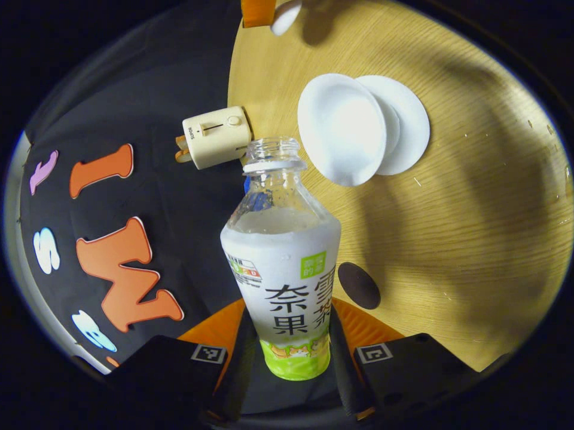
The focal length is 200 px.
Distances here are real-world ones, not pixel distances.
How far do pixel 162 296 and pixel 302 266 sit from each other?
0.595 m

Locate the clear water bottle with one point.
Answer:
[283,269]

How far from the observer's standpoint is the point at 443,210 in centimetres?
12.4

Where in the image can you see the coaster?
(359, 285)

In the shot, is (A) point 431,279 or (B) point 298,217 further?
(A) point 431,279

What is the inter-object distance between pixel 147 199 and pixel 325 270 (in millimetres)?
645

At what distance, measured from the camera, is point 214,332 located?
0.081 m

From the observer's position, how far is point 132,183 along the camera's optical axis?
501 millimetres

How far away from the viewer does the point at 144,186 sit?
51.6 cm

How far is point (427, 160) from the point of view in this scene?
123 mm

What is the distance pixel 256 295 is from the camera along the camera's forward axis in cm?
8.1

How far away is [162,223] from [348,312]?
584 millimetres

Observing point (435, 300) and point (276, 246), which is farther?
point (435, 300)

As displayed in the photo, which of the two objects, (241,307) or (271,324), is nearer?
(271,324)

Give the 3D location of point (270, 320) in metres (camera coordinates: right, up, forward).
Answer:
(-0.009, -0.062, 0.085)

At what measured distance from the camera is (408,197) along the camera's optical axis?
0.520ft

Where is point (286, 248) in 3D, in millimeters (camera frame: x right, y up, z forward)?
(0, -14, 71)

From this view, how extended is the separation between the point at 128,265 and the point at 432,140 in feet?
2.403

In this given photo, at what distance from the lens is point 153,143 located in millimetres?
564
